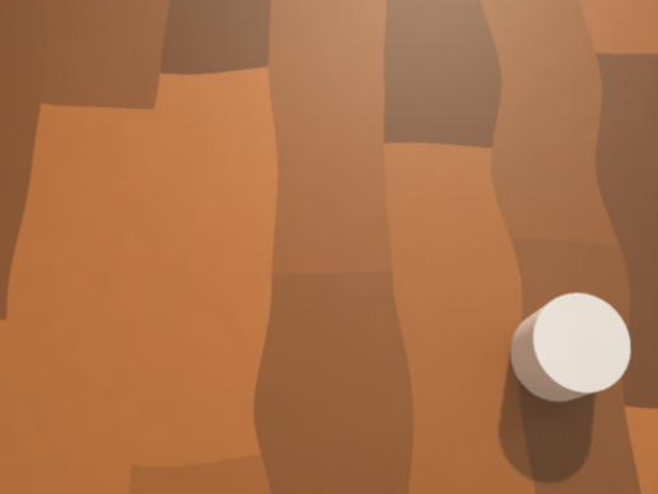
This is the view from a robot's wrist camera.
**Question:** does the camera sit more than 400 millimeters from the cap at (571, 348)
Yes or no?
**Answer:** no

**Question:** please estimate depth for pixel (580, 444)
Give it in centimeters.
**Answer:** 21 centimeters

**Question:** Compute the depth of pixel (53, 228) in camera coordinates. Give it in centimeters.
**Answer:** 22 centimeters

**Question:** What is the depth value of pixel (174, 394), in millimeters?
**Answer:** 205 millimeters

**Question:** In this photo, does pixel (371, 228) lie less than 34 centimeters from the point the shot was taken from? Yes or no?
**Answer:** yes

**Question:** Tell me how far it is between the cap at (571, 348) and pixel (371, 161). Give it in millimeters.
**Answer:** 77 millimeters

